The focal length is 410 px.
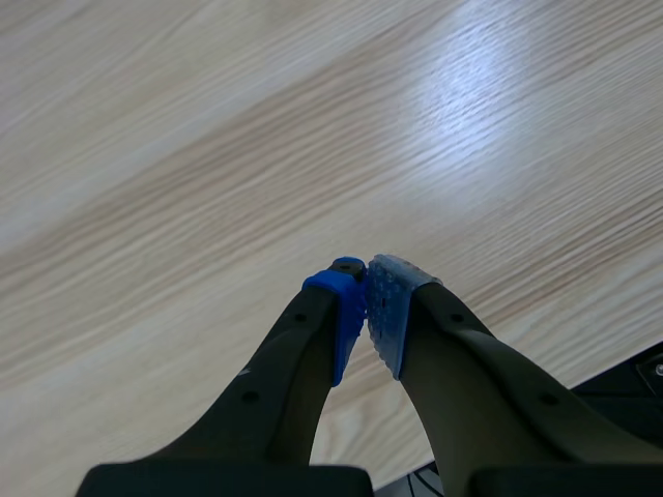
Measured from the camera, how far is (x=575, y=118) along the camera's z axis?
0.193 meters

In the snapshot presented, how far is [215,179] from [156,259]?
54 mm

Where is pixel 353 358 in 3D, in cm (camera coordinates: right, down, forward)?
(0.9, 4.7, 18.8)

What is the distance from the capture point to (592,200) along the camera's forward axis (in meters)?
0.184

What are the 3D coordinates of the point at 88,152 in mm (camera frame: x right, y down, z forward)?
(-149, -63, 244)

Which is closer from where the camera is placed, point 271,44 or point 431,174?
point 431,174

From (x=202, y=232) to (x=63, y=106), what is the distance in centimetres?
13.7

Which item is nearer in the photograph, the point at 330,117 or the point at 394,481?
the point at 394,481

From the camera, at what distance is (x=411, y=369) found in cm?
11.4

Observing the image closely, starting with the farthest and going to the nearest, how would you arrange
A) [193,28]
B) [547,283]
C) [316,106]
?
[193,28] > [316,106] > [547,283]

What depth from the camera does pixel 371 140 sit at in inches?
8.28

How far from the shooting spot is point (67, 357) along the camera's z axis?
0.217 m

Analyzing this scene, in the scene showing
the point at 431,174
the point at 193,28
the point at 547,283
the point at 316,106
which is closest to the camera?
the point at 547,283

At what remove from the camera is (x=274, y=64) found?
9.14 inches

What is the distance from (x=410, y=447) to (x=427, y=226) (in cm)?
10.0

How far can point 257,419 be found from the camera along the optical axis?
0.222 ft

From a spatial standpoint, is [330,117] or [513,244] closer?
[513,244]

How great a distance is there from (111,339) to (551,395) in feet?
0.698

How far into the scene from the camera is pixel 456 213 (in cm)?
19.4

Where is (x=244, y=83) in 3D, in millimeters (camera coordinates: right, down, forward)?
(-51, -100, 233)

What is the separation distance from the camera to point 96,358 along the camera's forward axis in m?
0.214

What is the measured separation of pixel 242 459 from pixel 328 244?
0.147 m
